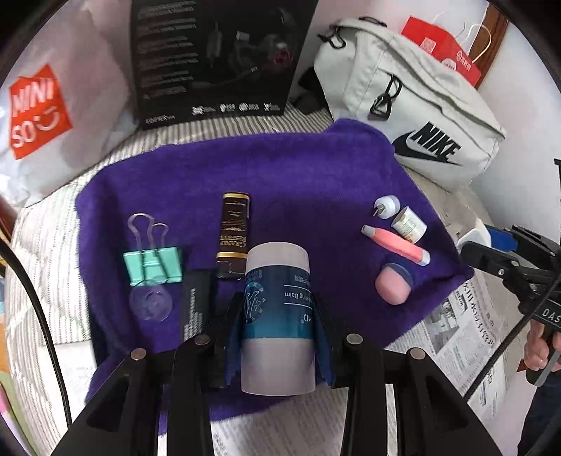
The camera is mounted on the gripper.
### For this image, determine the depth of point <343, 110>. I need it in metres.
0.260

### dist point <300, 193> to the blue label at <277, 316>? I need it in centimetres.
14.4

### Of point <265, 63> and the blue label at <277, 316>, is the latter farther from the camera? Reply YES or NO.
NO

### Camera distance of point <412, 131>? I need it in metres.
0.228

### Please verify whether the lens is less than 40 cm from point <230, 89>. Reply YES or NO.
YES

